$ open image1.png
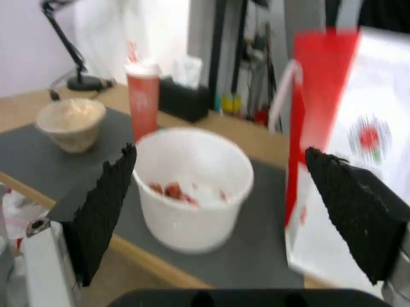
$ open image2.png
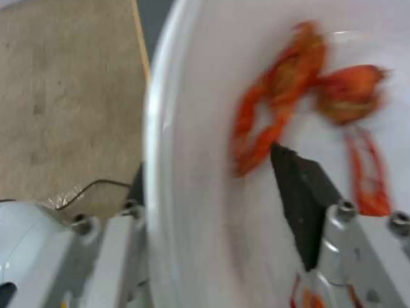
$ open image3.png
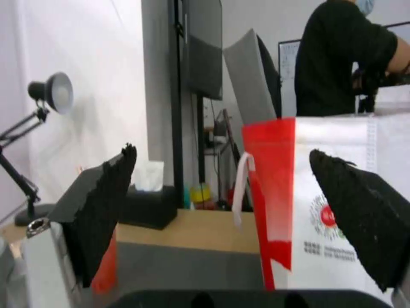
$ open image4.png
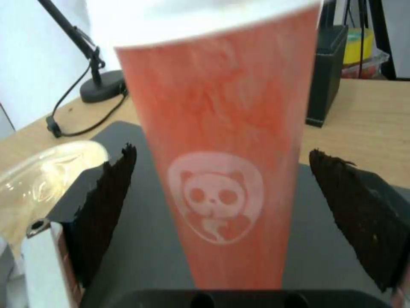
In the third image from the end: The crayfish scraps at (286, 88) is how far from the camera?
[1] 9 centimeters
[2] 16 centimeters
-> 2
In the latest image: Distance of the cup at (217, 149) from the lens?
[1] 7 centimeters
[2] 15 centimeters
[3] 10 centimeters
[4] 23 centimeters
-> 1
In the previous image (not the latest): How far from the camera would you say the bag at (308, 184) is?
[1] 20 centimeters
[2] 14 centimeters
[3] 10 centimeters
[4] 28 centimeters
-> 4
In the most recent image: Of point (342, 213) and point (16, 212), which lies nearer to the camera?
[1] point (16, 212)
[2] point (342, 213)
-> 2
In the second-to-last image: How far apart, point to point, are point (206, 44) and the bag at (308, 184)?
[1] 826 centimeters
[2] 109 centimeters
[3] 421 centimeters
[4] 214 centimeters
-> 2
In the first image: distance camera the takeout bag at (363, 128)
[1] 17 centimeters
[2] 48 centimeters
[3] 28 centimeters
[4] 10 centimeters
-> 3
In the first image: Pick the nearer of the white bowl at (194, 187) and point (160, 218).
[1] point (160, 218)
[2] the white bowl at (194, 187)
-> 1
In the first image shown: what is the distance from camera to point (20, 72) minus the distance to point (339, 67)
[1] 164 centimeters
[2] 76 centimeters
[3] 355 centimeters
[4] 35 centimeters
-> 2
